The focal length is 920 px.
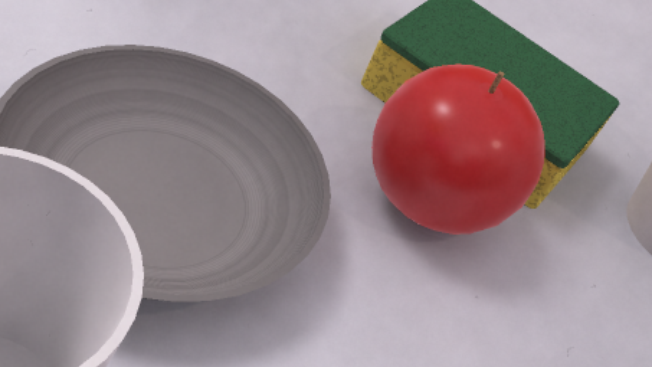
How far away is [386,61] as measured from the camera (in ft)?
1.513

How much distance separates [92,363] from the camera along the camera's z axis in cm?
23.4

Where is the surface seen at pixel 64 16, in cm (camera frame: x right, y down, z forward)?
(-12.6, -8.0, 44.6)

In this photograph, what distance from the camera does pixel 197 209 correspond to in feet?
1.260

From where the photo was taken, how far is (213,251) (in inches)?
14.63

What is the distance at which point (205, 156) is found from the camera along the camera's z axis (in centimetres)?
40.6

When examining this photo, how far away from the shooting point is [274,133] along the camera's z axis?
16.12 inches

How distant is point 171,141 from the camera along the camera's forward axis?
1.332 feet

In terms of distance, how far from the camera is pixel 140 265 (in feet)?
0.852

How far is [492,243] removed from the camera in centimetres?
43.0

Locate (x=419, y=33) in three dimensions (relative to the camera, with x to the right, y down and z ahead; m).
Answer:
(0.046, -0.074, 0.463)
